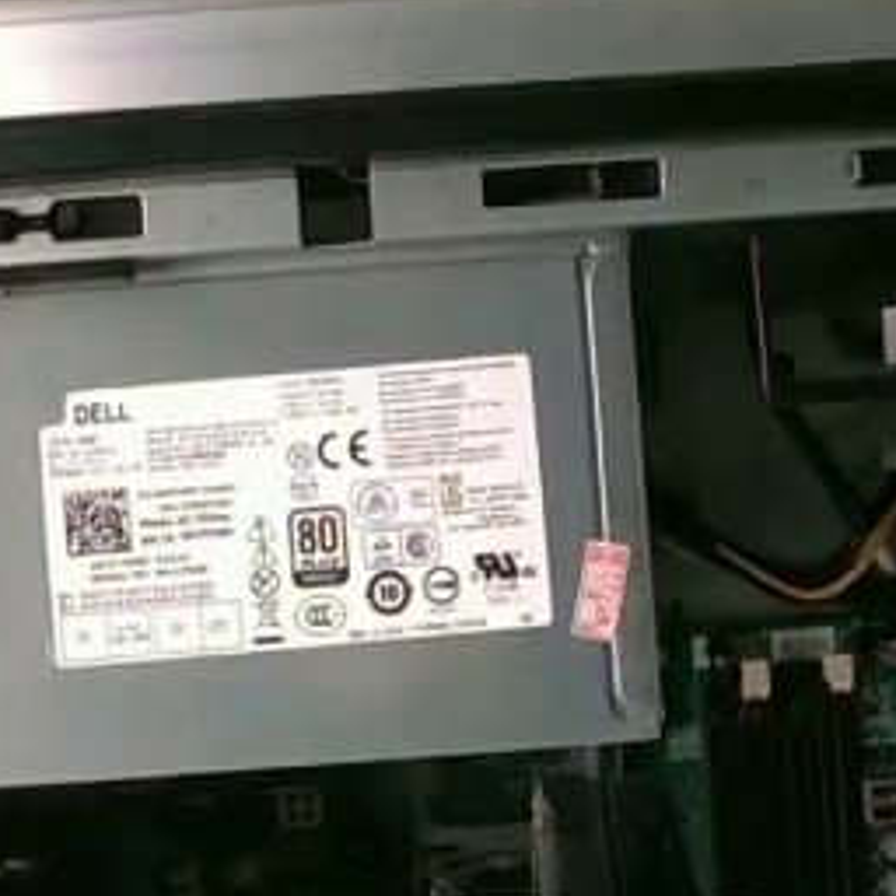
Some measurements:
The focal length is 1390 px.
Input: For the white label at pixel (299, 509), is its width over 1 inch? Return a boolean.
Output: True
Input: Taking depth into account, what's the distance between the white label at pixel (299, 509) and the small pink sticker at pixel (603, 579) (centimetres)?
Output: 4.9 centimetres
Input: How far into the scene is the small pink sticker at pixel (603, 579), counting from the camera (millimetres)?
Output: 215 millimetres
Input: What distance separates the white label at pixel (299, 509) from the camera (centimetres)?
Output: 21.5 centimetres
